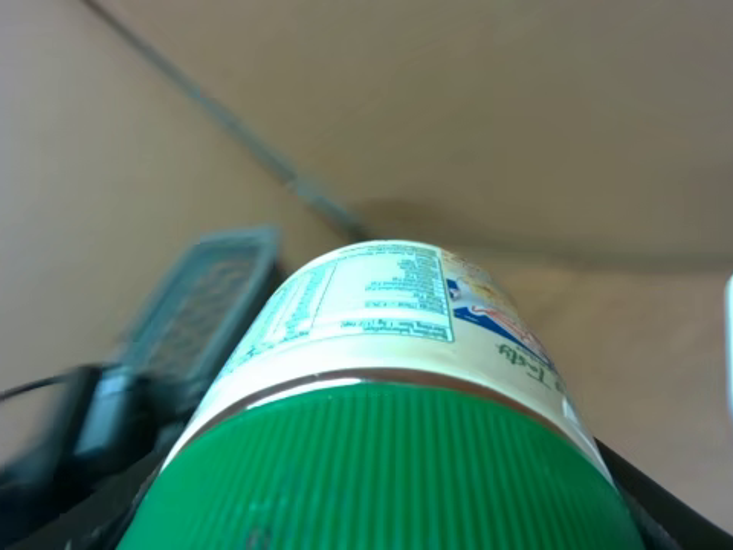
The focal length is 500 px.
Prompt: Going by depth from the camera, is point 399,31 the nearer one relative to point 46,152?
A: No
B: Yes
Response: B

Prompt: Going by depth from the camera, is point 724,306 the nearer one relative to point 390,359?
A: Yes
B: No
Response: B

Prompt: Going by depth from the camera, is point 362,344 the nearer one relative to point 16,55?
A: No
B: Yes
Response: B

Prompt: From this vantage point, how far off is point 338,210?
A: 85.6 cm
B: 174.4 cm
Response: A

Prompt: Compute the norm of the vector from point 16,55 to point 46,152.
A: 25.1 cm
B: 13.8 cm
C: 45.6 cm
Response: B

